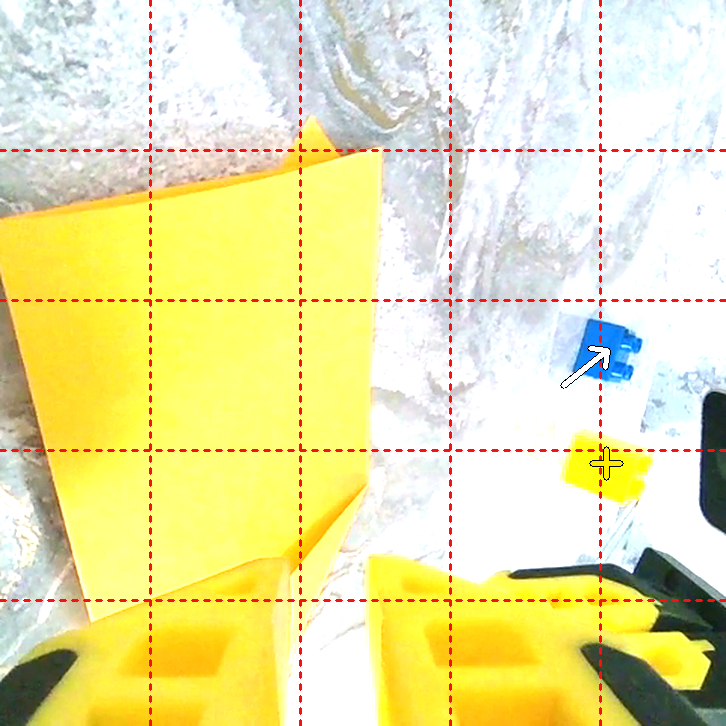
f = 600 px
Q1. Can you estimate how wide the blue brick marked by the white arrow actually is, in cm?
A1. Around 2.9cm.

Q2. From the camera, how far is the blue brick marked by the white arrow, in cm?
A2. Around 32.0cm.

